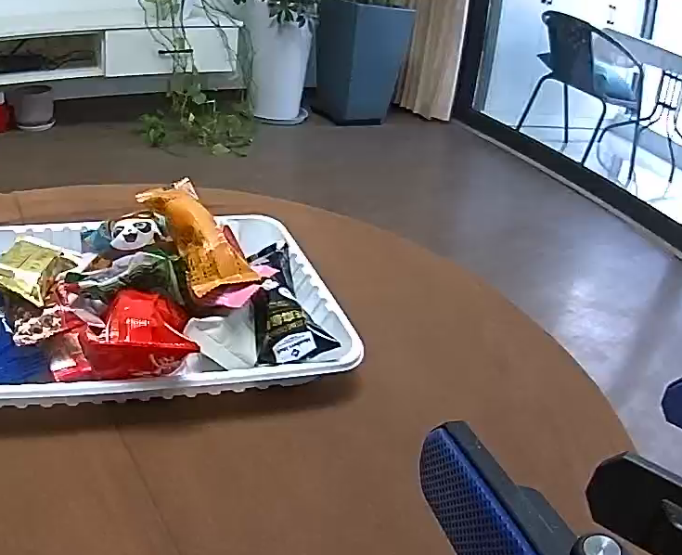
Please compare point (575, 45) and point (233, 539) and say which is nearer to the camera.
Weighing point (575, 45) against point (233, 539) for camera distance, the nearer is point (233, 539).
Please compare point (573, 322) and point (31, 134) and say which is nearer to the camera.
Weighing point (573, 322) against point (31, 134) for camera distance, the nearer is point (573, 322).
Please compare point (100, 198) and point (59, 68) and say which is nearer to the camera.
Weighing point (100, 198) against point (59, 68) for camera distance, the nearer is point (100, 198).
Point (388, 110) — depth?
The distance from the camera to point (388, 110) comes out to 3.2 metres.
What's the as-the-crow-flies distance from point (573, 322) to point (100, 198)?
A straight line from point (573, 322) to point (100, 198) would be 1.5 metres long.
